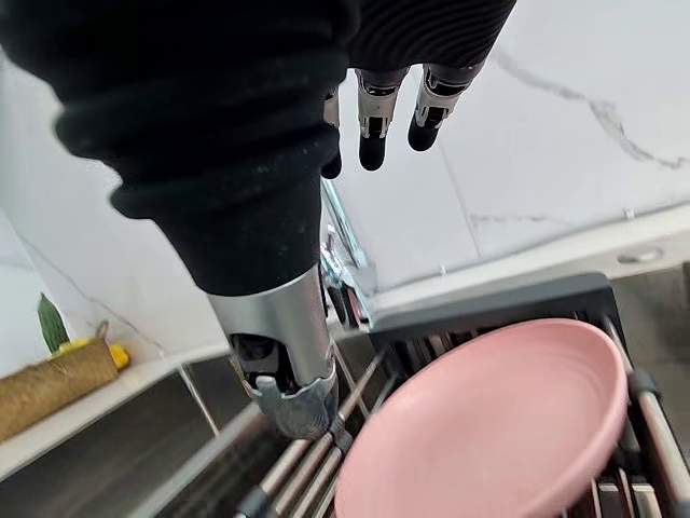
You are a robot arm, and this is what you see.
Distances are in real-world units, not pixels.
1. distance from the point at (596, 146) to the point at (284, 257)?
42.9 centimetres
2. closest to cam between the point at (606, 26) and the point at (273, 413)?
The point at (273, 413)
3. what depth is the point at (596, 146) at
35.0 centimetres
4. State how much farther from the camera the point at (452, 503) is than the point at (284, 257).
12.9 centimetres
5. How far away does the point at (274, 289) sit from the point where this was shot?
6.5 centimetres
6. Tell me the distance from the camera to the point at (175, 357).
76.8 centimetres
